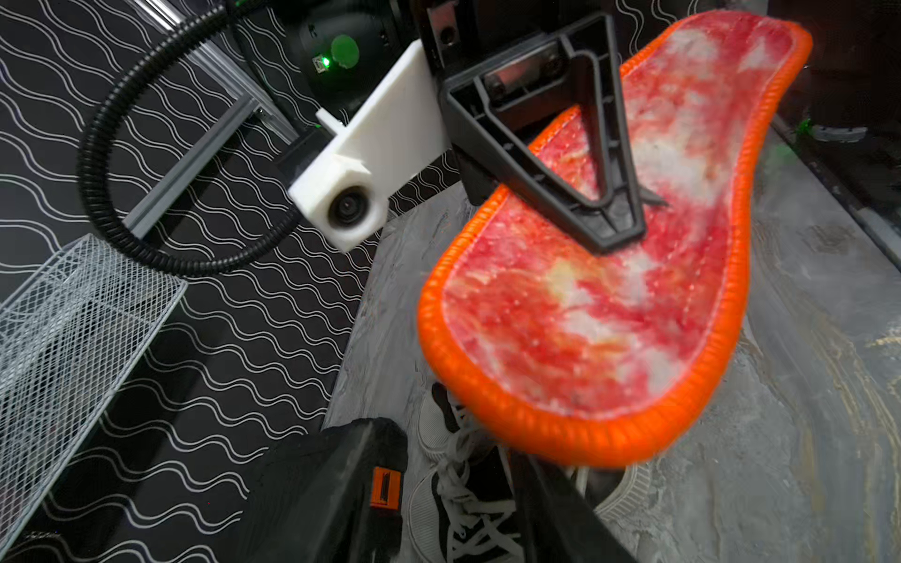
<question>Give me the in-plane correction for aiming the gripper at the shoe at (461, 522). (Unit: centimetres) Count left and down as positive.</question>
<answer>[-1.7, 23.6]</answer>
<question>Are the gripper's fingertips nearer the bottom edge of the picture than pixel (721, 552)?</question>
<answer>no</answer>
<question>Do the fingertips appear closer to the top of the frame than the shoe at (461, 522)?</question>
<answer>yes</answer>
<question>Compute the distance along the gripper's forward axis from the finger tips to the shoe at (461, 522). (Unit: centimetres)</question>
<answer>9.4</answer>
